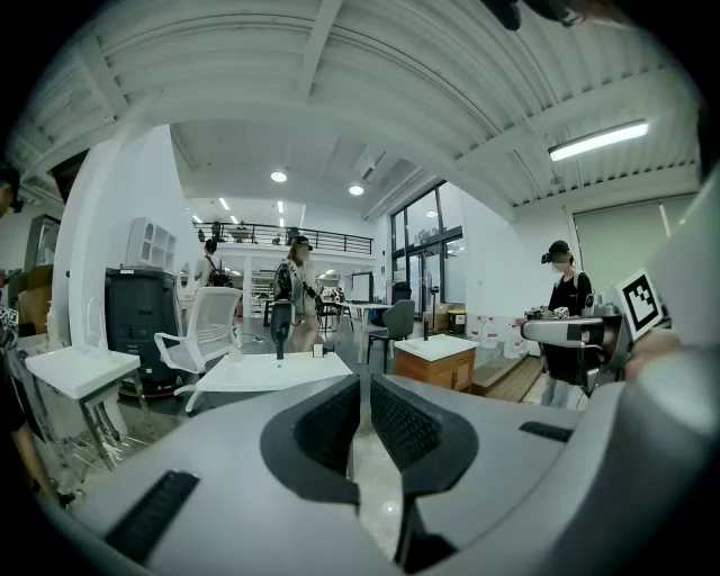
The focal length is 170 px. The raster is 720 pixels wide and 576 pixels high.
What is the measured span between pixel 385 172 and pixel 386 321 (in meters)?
5.52

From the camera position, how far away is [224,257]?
210.97 inches

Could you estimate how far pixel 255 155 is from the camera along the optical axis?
13.807 feet

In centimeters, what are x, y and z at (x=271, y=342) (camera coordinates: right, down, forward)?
(-160.7, 92.3, 273.7)

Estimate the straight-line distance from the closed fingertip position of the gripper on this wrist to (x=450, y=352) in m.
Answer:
1.25

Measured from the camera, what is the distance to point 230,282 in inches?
91.21

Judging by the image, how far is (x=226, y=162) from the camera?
411.1 cm

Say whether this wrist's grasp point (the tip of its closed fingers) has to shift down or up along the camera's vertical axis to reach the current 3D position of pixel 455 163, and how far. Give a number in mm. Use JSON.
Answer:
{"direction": "up", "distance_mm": 1620}

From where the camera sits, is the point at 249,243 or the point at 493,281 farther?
the point at 249,243

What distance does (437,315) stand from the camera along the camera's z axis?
380.7 cm

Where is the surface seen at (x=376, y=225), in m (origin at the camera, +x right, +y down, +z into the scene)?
(0.608, -2.891, 7.268)

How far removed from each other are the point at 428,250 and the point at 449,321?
7.826 ft

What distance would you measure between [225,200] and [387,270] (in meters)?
7.95

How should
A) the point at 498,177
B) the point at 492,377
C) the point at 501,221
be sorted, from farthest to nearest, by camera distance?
the point at 501,221
the point at 498,177
the point at 492,377

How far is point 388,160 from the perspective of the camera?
4.51m

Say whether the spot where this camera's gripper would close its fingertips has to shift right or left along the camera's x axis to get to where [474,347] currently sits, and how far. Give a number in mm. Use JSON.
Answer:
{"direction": "right", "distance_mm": 916}

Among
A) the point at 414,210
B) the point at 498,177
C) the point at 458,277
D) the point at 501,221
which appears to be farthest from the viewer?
the point at 414,210

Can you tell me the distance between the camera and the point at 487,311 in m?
3.12

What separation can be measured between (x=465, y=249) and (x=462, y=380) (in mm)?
3407

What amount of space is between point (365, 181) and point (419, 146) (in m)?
5.25

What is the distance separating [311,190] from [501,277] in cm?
701.6

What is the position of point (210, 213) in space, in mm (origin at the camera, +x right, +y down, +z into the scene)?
(-7444, -3807, 6294)

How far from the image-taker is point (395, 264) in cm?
654.1

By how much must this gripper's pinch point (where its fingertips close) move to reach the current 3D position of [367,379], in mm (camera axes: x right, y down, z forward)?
(40, 869, 1530)

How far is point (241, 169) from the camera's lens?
4.57 m

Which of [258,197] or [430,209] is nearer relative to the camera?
[430,209]

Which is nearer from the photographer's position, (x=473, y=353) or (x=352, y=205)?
(x=473, y=353)
